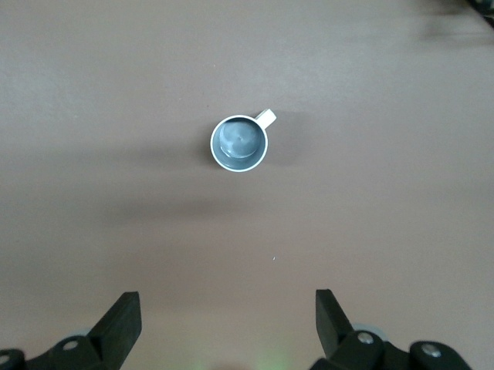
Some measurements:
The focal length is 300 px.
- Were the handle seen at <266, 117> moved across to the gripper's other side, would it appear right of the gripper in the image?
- No
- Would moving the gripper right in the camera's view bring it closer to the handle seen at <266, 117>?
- Yes
